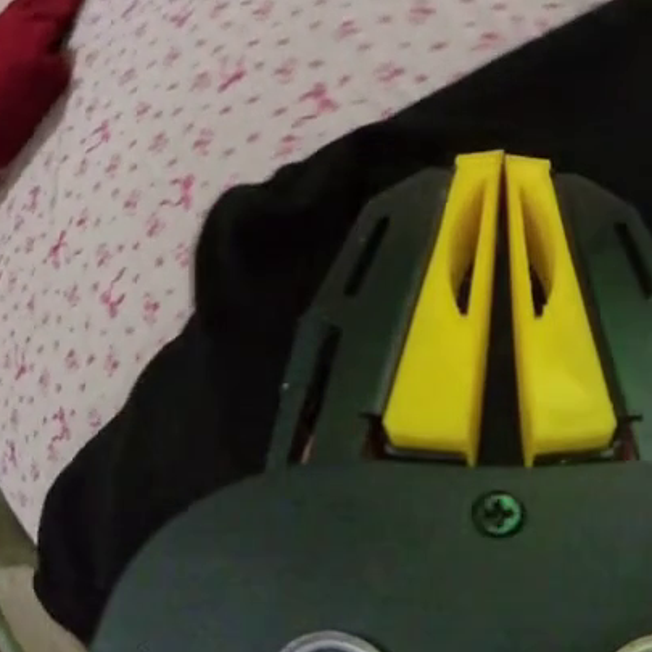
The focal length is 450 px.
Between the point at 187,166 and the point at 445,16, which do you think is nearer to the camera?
the point at 445,16

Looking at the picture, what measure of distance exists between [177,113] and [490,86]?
10.50 inches

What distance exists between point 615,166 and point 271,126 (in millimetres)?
236

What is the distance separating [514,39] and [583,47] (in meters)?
0.057

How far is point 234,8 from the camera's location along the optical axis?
0.347 metres

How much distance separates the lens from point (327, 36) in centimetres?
29.8

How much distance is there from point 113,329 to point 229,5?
0.290 metres

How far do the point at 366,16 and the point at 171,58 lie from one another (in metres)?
0.198

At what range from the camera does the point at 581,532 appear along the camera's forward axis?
50mm

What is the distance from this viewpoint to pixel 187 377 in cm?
28.8

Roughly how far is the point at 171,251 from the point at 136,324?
0.212 ft

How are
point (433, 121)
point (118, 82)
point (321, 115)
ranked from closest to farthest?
point (433, 121), point (321, 115), point (118, 82)

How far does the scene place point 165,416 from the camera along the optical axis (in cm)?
29.4

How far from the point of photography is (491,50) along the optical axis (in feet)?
0.782

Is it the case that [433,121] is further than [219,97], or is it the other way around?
[219,97]

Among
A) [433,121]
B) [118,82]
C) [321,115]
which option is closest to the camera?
[433,121]

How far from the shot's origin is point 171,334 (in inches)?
13.53

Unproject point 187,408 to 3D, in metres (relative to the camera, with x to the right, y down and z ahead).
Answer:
(-0.085, 0.052, 0.286)

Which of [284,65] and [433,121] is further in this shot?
[284,65]

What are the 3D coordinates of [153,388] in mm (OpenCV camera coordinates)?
(-113, 45, 305)

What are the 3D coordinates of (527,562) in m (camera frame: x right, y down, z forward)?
(0.021, 0.031, 0.050)

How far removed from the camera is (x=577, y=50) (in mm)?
191

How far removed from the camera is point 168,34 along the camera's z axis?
0.384 meters
